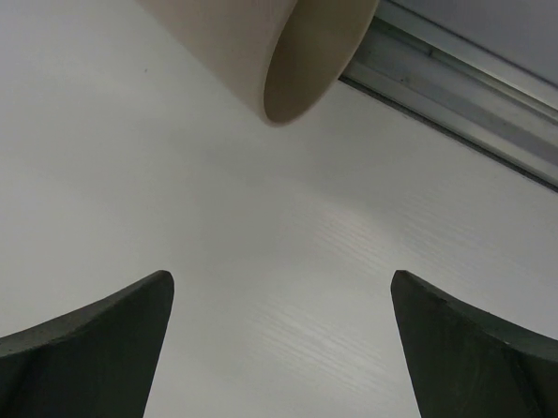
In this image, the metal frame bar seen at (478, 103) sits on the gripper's right.
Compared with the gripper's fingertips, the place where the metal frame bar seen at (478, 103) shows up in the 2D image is higher.
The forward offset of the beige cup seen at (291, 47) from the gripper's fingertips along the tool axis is 11.8 cm.
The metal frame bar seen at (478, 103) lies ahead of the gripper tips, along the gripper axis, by 9.5 cm.
